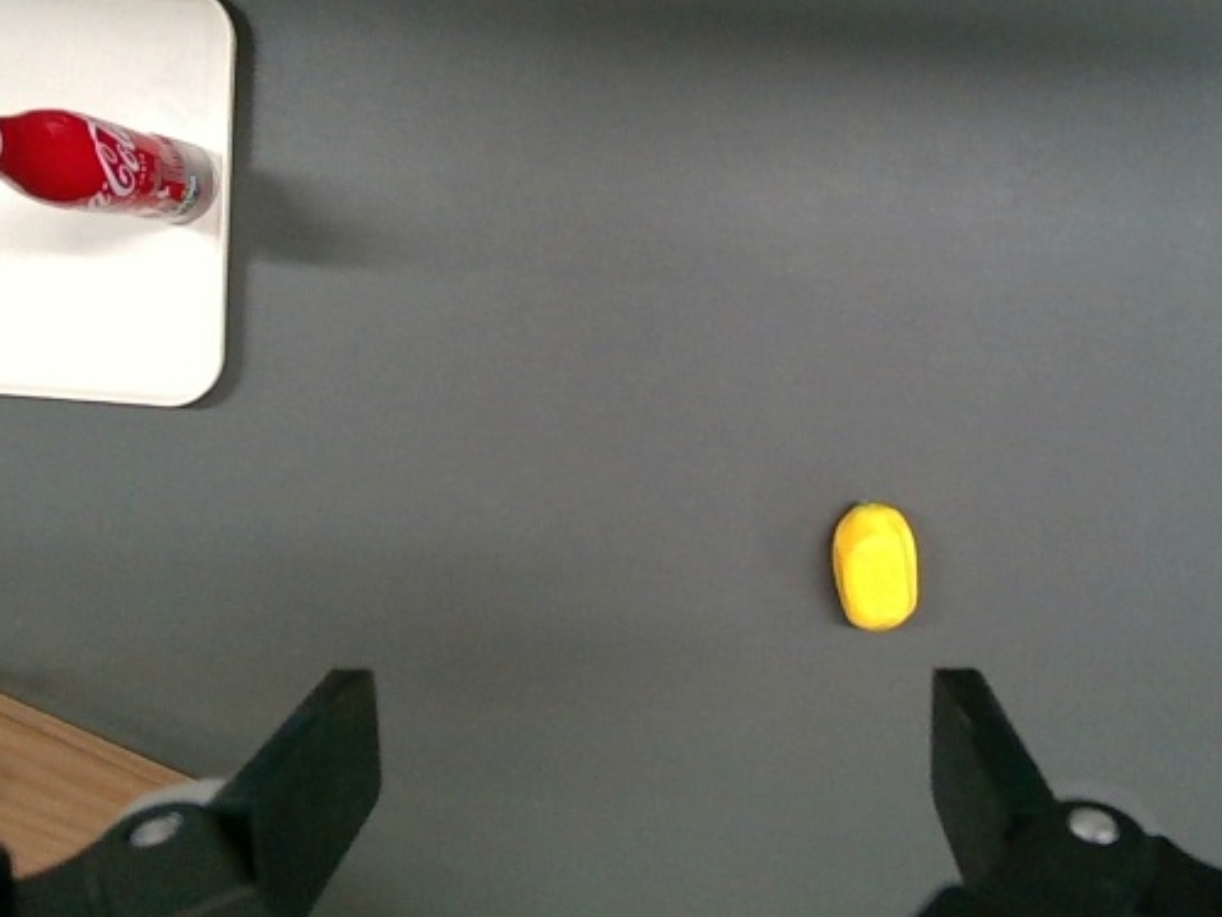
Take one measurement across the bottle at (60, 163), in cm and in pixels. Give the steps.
Real span ≈ 4.8 cm
Edges: (52, 204), (70, 113)
Span in the image = sqrt((70 - 52)^2 + (204 - 113)^2) = 93 px
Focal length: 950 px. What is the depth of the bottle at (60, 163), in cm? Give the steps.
Distance from the camera = focal length * real span / span in the image = 950 * 4.8 / 93 = 49.0 cm
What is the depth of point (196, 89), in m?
0.590
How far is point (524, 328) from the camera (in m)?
0.605
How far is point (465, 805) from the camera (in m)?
0.627
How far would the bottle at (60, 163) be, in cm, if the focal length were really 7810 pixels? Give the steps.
Distance from the camera = focal length * real span / span in the image = 7810 * 4.8 / 93 = 403.1 cm
